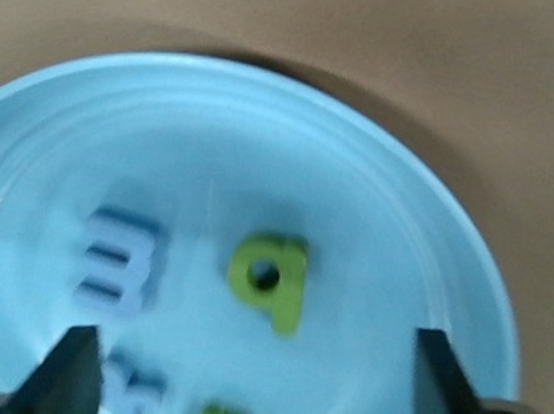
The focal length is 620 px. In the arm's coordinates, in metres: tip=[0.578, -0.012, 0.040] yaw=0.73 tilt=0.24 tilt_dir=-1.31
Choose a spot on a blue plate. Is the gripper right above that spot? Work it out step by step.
Blue plate: pixel (202, 154)
Spot straight below the gripper: (272, 304)
Error right in the image ≈ -0.021 m
Error up in the image ≈ 0.047 m
Image right, in the arm's axes = (cos(yaw), sin(yaw)) = (cos(0.73), sin(0.73)) = (0.745, 0.667)
Image up, in the arm's axes = (-sin(yaw), cos(yaw)) = (-0.667, 0.745)
Move = error right · image right + error up · image up = -0.021 · (0.745, 0.667) + 0.047 · (-0.667, 0.745) = (-0.047, 0.021) m
Goal = tip + move = (0.578, -0.012) + (-0.047, 0.021) = (0.531, 0.009) m
Distance to move = √((-0.047)² + 0.021²) = 0.051 m
Lined up (within 0.02 m)? 0.051 ≥ 0.02, so no
